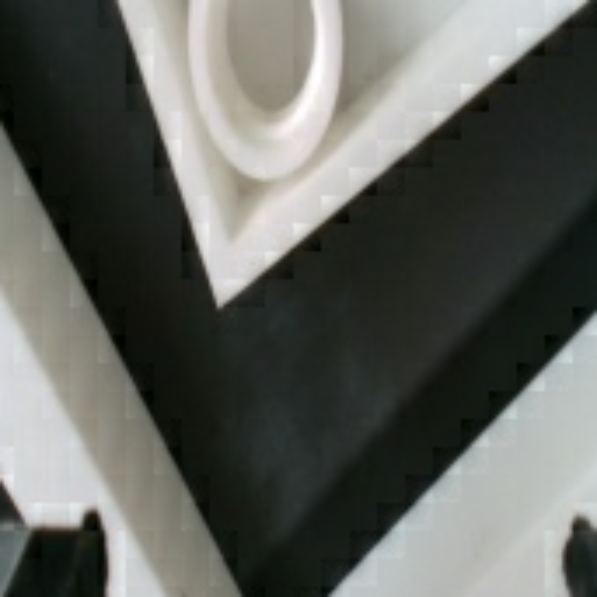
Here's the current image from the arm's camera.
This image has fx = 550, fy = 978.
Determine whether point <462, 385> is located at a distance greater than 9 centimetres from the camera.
yes
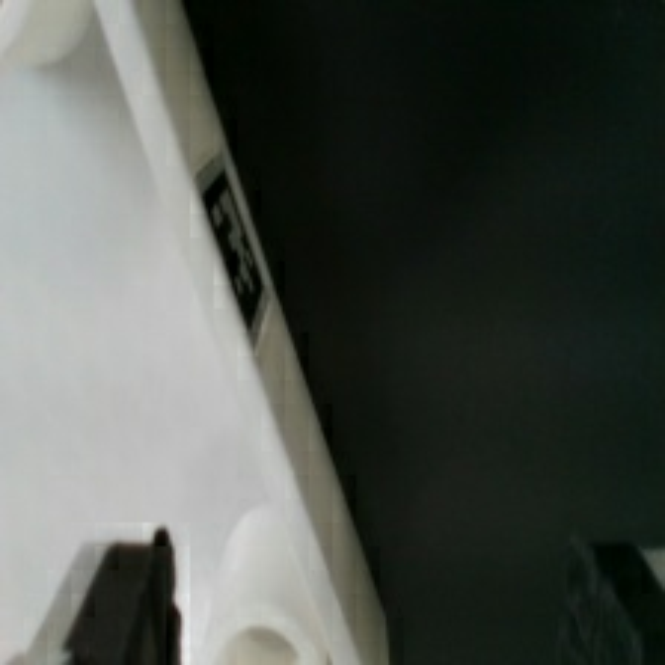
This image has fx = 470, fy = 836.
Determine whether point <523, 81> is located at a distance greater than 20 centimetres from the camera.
no
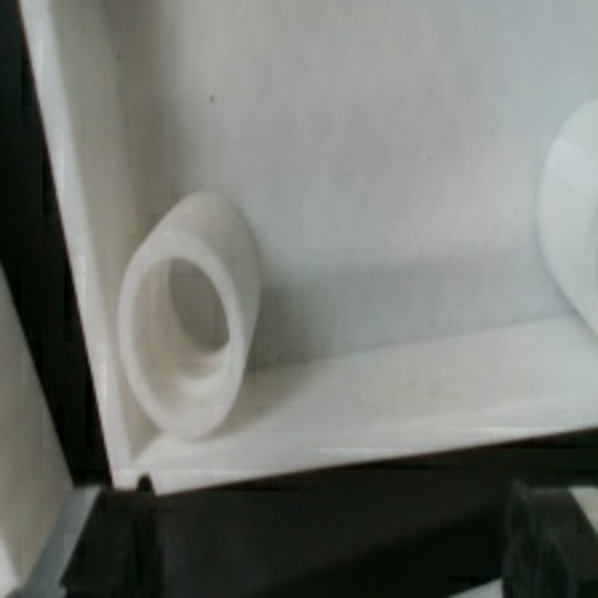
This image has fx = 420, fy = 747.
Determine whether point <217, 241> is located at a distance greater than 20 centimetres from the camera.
no
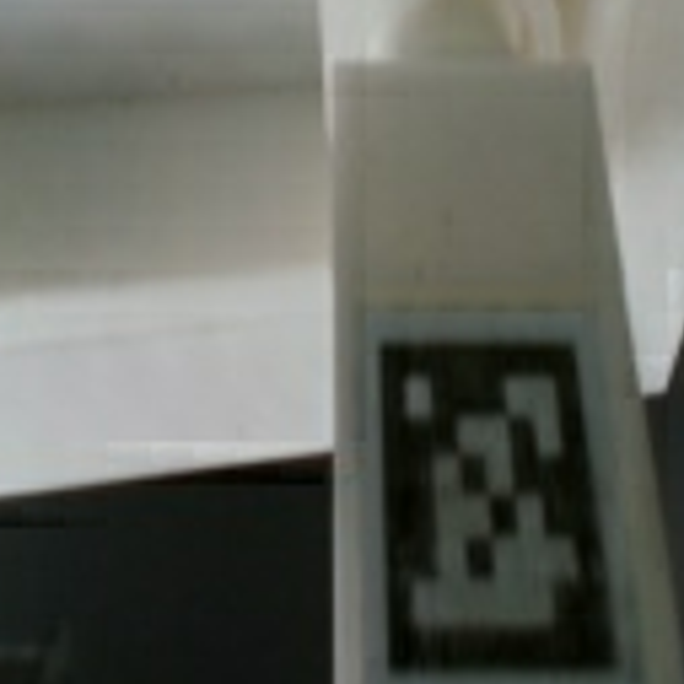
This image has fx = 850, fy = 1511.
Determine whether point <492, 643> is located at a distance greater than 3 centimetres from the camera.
yes
